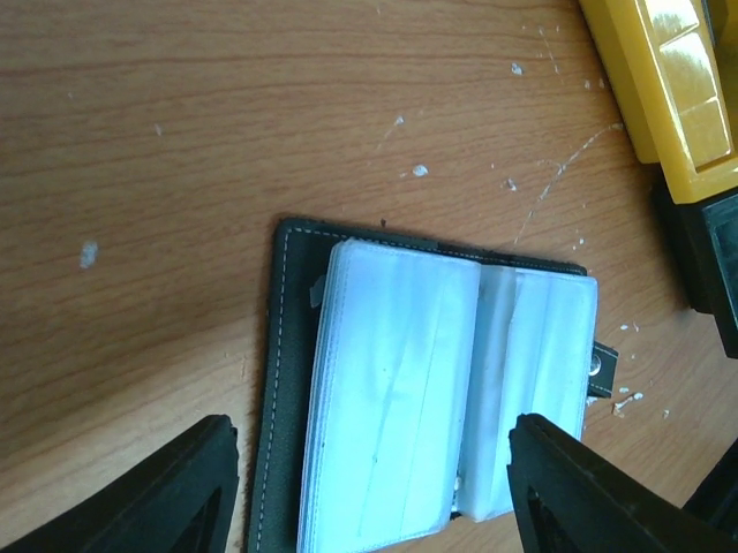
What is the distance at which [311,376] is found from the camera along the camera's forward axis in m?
0.134

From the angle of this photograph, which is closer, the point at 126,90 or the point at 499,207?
the point at 126,90

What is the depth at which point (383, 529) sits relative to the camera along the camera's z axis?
14.2cm

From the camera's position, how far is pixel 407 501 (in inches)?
5.78

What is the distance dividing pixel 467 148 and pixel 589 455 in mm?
124

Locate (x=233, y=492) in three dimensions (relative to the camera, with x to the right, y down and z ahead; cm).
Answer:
(-2.8, 4.6, 9.6)

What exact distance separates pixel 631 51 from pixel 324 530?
0.210 meters

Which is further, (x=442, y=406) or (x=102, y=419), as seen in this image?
(x=442, y=406)

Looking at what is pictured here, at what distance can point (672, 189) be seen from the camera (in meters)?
0.210

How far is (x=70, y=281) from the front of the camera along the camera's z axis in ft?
0.333

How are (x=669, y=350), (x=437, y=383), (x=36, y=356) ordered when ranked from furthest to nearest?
(x=669, y=350) > (x=437, y=383) > (x=36, y=356)

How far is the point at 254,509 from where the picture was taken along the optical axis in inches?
5.00

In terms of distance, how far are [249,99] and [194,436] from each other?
0.287 ft

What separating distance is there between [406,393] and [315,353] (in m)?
0.033

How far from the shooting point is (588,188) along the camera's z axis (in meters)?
0.216

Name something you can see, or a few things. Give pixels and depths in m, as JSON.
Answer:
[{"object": "card holder", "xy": [427, 380], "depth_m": 0.148}, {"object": "bench", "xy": [173, 173], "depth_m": 0.112}]

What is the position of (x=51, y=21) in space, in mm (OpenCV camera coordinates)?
(-68, -56, 97)

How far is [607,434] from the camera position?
0.790 ft
